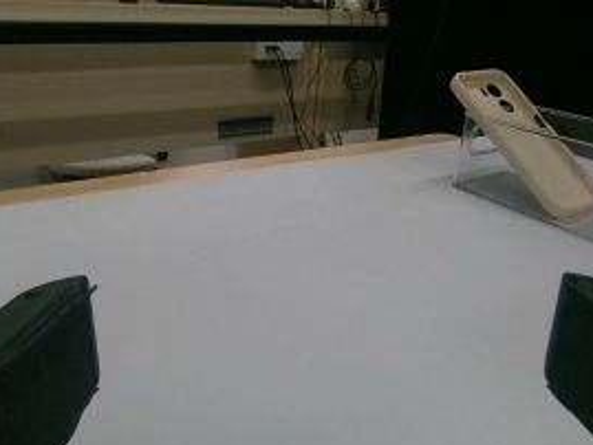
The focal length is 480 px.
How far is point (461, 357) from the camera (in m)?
0.250
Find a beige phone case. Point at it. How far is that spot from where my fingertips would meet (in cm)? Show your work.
Where the fingertips would meet: pixel (310, 296), depth ~ 11.4 cm
Beige phone case: pixel (563, 186), depth ~ 42.4 cm
Forward = object depth - fingertip depth = 42.4 - 11.4 = 31.0 cm
Right of the fingertips ~ 25.2 cm
Down from the fingertips ~ -7.7 cm
Total distance = sqrt(forward**2 + right**2 + down**2) = sqrt(31.0**2 + 25.2**2 + (-7.7)**2) = 40.7 cm
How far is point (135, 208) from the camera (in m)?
0.404
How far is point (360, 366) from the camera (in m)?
0.242
